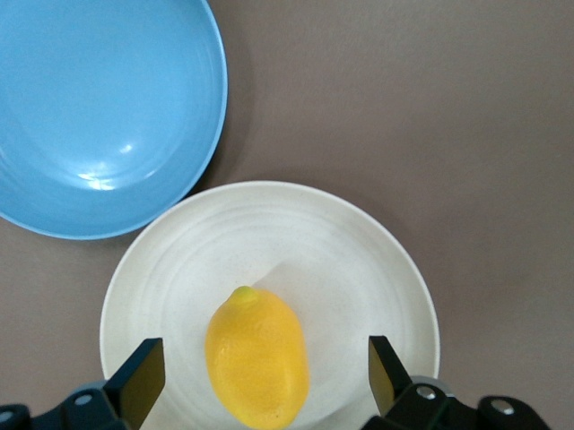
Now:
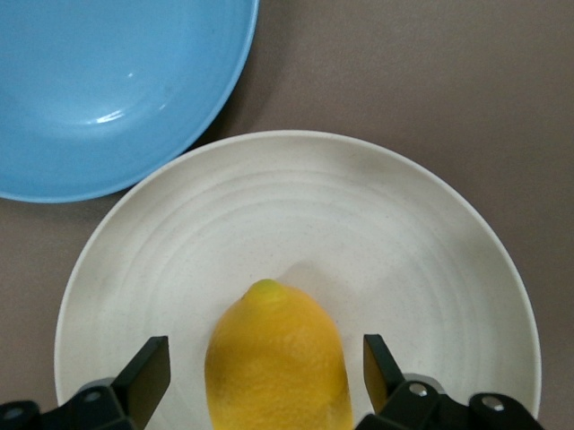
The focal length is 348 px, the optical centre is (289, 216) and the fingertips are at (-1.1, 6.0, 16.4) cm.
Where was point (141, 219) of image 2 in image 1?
[154, 246]
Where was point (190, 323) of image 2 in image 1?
[194, 318]
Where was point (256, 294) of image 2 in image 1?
[236, 297]
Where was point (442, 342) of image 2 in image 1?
[378, 323]
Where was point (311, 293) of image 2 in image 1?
[279, 292]
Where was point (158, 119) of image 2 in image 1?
[160, 172]
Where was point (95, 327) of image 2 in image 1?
[126, 324]
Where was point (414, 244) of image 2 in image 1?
[354, 253]
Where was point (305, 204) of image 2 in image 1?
[272, 228]
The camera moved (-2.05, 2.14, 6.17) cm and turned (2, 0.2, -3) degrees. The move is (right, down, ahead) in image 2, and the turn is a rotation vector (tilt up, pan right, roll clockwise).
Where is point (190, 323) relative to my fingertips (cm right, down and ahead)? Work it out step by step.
In image 1: (194, 318)
Lens distortion: small
Without the rotation = (194, 318) rotated by (-2, -0.2, 3) degrees = (186, 326)
Disparity in x = 186 − 190 = -4 px, too small to triangulate
Depth by eye ≈ 17.6 cm
Right of the camera = (x − centre x) × depth ÷ focal length = (190 − 289) × 17.6 ÷ 348 = -5.0 cm
Down from the camera = (y − centre y) × depth ÷ focal length = (323 − 216) × 17.6 ÷ 348 = 5.4 cm
Offset = (right, down, depth) − fingertips = (-5.0, 5.4, 17.6) − (-1.1, 6.0, 16.4) = (-3.9, -0.6, 1.2) cm
Between the fingers? maybe
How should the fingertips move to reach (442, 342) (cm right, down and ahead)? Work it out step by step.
In image 1: (378, 323)
Lens distortion: small
Without the rotation = (378, 323) rotated by (-2, -0.2, 3) degrees = (372, 341)
Disparity in x = 372 − 442 = -70 px
Pixels from centre = 372 − 289 = 83 px
Depth = (focal length × move right − pixels from centre × move ahead) ÷ disparity = (348 × (-2.05) − 83 × 6.17) ÷ (-70) = (-713.4 − 512.11) ÷ (-70) = -1225.51 ÷ (-70) = 17.5 cm
Right of the camera = (x − centre x) × depth ÷ focal length = (442 − 289) × 17.5 ÷ 348 = 7.7 cm
Down from the camera = (y − centre y) × depth ÷ focal length = (342 − 216) × 17.5 ÷ 348 = 6.3 cm
Offset = (right, down, depth) − fingertips = (7.7, 6.3, 17.5) − (-1.1, 6.0, 16.4) = (8.8, 0.3, 1.1) cm
Between the fingers? no
